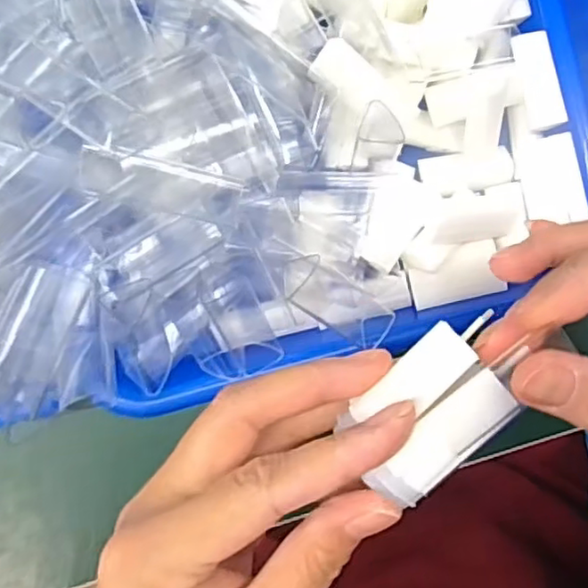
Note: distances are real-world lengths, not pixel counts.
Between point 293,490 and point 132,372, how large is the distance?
0.364ft

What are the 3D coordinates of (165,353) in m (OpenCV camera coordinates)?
(-0.050, 0.023, 0.286)

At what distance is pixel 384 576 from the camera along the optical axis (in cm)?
36.2

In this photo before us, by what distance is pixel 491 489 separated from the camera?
41.4 cm

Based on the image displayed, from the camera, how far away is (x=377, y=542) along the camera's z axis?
379 mm

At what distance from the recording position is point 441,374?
0.209 metres

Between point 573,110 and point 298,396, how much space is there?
179 mm

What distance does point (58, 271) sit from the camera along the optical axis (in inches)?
10.64

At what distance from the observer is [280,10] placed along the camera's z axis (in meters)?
0.258

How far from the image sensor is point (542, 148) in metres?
0.278

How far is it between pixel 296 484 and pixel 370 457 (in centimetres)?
2.2

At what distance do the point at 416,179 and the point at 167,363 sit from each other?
137 millimetres

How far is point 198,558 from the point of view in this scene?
195mm

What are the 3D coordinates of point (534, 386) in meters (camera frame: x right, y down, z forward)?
(0.074, 0.028, 0.184)

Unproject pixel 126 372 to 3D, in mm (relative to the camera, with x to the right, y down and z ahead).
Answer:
(-64, 30, 280)

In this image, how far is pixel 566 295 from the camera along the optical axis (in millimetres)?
186

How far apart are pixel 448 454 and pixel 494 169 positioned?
0.147m
